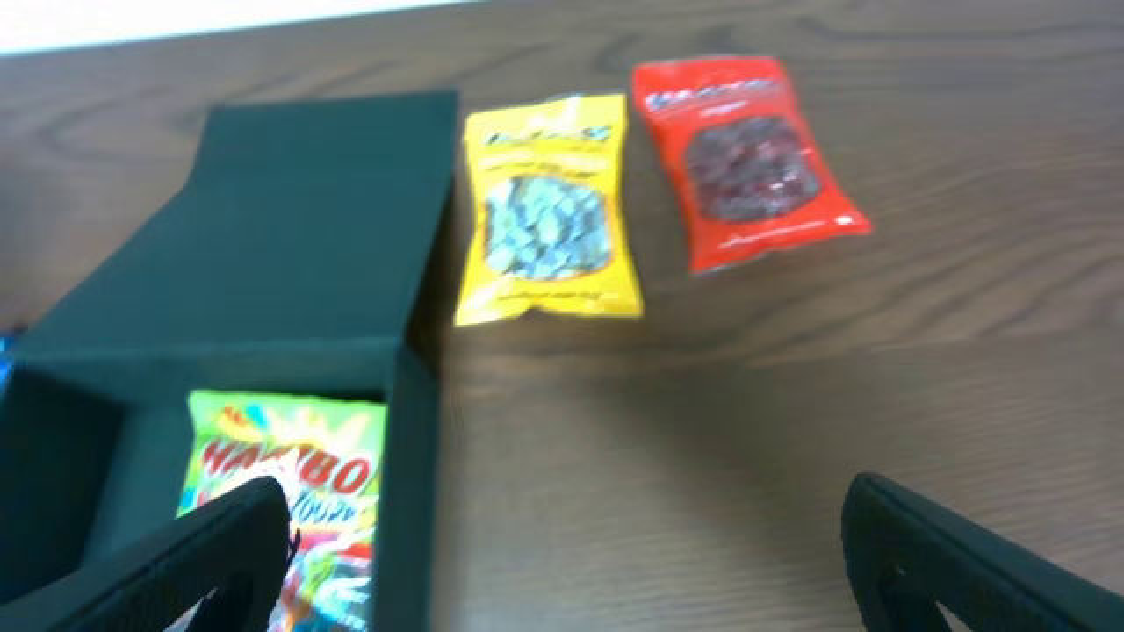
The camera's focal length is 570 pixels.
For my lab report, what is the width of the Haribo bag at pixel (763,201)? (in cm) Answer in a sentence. To fit around the Haribo bag at pixel (763,201), the fingers should spread 9.6 centimeters.
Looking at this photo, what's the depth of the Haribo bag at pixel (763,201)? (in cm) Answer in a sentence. The Haribo bag at pixel (763,201) has a depth from the camera of 35.4 centimeters.
